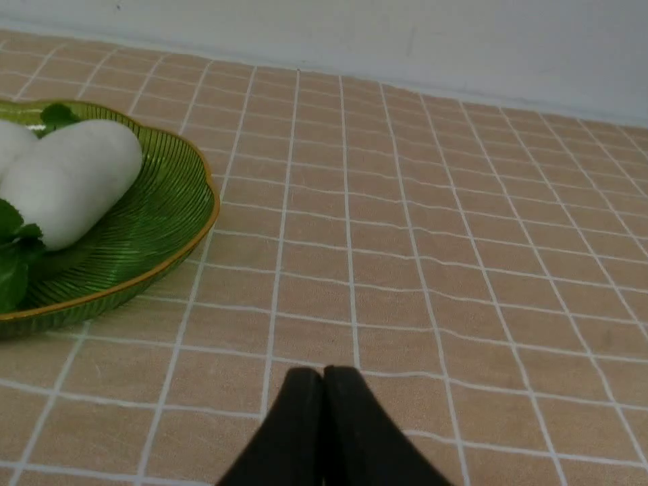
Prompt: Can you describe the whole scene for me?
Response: A green, ribbed dish with a gold-colored rim sits at the left on a tan surface marked with a grid of white lines. It holds smooth white rounded objects and some green leaves. Dark gripper tips show at the bottom, and a plain pale surface runs along the top.

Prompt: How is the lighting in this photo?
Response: Somewhat dim and soft

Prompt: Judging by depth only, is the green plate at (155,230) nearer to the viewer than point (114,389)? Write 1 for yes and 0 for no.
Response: 0

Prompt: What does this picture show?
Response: It shows a gripper's view of a tan surface with a white grid pattern and, at the left, a green dish holding white rounded objects and green leaves.

